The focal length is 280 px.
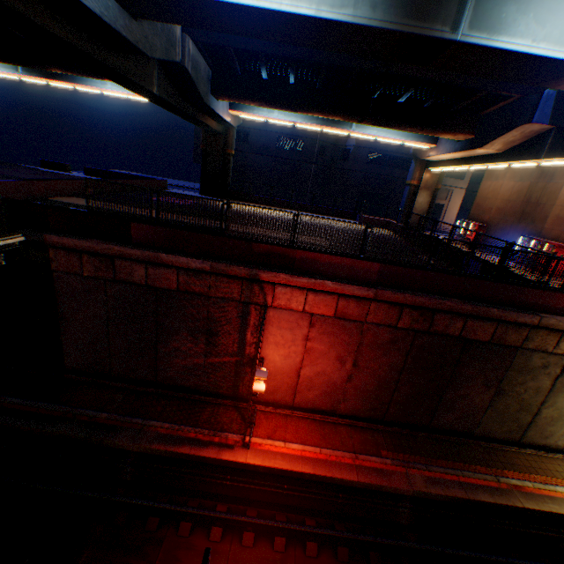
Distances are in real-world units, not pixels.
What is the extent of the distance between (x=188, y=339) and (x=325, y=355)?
18.5 feet

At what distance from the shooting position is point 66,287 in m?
10.9

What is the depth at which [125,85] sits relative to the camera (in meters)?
13.9

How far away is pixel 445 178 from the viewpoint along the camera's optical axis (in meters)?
38.9

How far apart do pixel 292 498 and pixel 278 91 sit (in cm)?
2178

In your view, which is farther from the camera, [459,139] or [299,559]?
[459,139]

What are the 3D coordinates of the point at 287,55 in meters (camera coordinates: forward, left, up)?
(14.82, -0.30, 11.93)

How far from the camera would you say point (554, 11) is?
7.80 m

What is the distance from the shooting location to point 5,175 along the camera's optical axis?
21734 mm

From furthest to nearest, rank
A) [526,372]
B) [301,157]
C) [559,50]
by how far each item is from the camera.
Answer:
[301,157] → [526,372] → [559,50]

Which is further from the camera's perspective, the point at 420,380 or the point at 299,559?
the point at 420,380

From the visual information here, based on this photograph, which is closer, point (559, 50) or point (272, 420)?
point (559, 50)

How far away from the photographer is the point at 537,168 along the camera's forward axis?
21.1m

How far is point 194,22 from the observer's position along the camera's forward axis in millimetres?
9602

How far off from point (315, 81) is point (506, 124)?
11362 millimetres

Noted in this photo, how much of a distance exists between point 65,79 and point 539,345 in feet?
119

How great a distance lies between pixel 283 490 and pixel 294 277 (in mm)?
7594

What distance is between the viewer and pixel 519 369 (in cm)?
1119

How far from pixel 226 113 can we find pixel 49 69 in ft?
39.7

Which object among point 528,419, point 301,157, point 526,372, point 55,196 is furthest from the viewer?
point 301,157

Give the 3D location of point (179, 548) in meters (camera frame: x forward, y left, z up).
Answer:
(8.41, 3.06, -7.95)

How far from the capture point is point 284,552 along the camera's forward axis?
8727 millimetres

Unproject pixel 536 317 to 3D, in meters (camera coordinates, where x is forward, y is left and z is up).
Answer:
(10.19, -9.18, -1.29)
